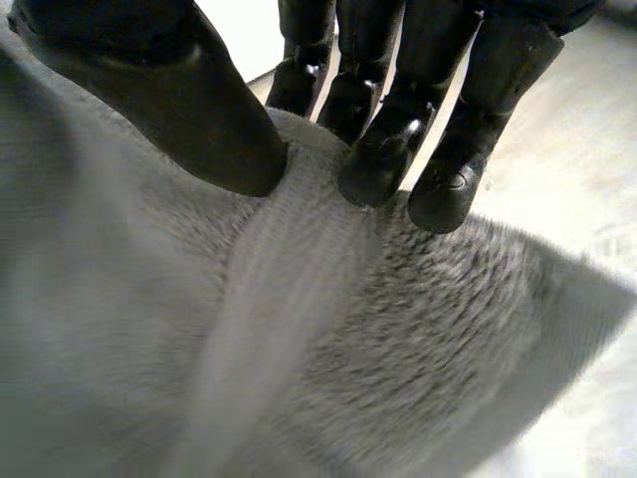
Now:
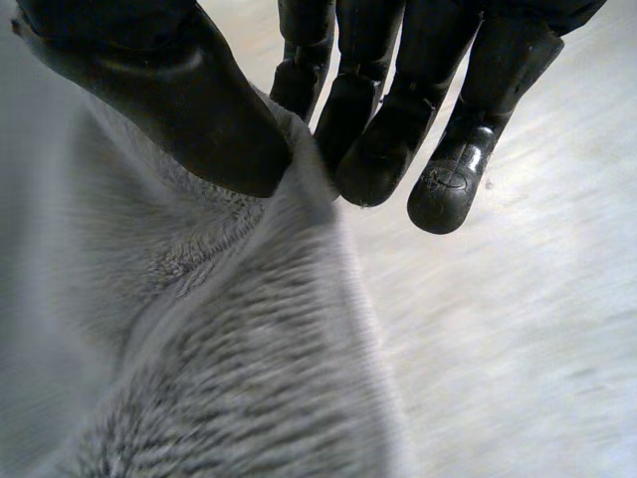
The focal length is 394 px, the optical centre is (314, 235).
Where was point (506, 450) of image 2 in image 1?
out of view
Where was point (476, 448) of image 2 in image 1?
out of view
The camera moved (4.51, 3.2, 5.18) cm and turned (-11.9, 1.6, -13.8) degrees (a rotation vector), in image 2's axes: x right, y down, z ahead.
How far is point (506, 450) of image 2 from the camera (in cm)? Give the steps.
In image 1: out of view, so can't triangulate
Estimated depth ≈ 51.6 cm
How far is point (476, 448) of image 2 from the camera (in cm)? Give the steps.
In image 1: out of view, so can't triangulate
Estimated depth ≈ 51.3 cm
